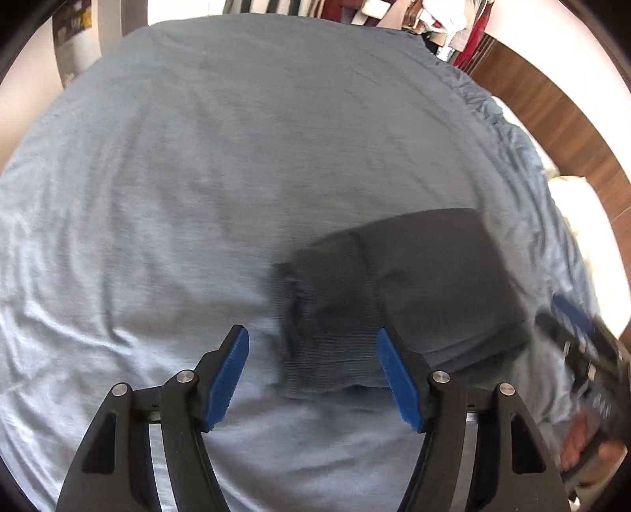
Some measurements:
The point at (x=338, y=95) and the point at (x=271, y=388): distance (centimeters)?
40.4 cm
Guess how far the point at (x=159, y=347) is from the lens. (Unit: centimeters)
14.2 cm
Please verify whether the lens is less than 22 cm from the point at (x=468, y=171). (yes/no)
no
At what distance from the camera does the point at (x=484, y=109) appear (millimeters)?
578 mm
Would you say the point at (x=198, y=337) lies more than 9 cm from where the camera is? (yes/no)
yes
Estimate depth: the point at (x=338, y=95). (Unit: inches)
12.6 in
